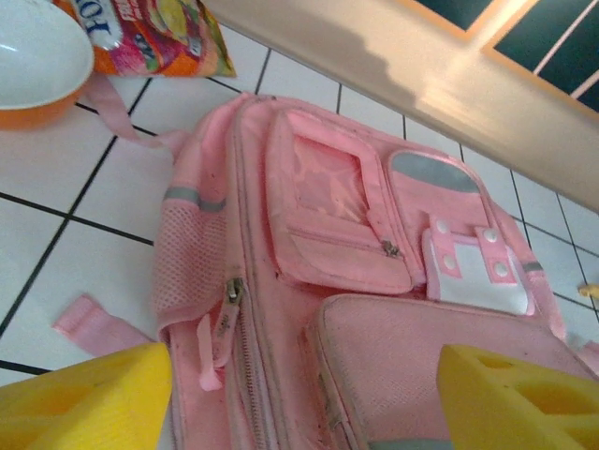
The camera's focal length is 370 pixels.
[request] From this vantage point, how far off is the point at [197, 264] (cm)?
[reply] Estimated at 22.7 centimeters.
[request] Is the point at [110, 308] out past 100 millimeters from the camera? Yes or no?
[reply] yes
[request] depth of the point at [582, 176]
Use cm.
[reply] About 60.4 centimeters from the camera.
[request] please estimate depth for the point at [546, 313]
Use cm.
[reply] Looks like 32.6 centimeters.
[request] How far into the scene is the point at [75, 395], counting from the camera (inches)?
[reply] It's about 2.8 inches away.
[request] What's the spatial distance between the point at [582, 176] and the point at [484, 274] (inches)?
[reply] About 17.6 inches apart.
